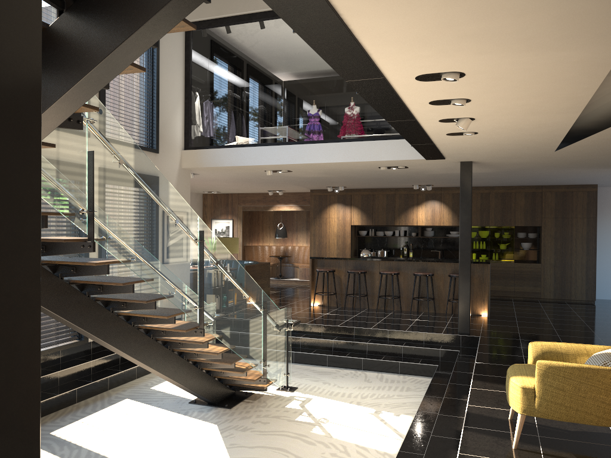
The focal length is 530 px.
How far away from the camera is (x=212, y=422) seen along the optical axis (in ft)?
19.3

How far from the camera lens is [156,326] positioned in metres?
5.06

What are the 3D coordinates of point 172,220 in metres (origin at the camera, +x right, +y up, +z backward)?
(-1.17, 0.13, -4.66)

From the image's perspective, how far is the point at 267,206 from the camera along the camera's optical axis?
15707 mm

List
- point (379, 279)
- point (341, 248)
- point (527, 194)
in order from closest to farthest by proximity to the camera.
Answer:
point (379, 279) < point (527, 194) < point (341, 248)

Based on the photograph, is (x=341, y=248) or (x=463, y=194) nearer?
(x=463, y=194)

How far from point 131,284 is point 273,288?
10.2 meters

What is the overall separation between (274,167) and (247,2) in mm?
2847

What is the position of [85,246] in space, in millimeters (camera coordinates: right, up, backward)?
(-1538, -72, -3690)

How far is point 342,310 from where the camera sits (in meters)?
10.5

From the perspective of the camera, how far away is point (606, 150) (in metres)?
7.03

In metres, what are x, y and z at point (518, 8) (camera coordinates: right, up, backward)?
(1.04, 1.11, -2.59)

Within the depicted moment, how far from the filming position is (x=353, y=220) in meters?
13.9

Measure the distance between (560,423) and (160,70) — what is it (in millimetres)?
7742

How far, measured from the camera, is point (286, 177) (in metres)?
11.0

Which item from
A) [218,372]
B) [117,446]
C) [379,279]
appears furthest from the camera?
[379,279]

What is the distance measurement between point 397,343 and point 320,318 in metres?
1.72

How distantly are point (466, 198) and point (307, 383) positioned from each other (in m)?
3.73

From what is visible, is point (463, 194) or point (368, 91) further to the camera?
point (463, 194)

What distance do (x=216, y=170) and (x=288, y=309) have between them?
3.76 m

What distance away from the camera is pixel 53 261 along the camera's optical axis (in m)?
3.93

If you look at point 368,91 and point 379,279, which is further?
point 379,279

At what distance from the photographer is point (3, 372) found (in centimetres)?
91
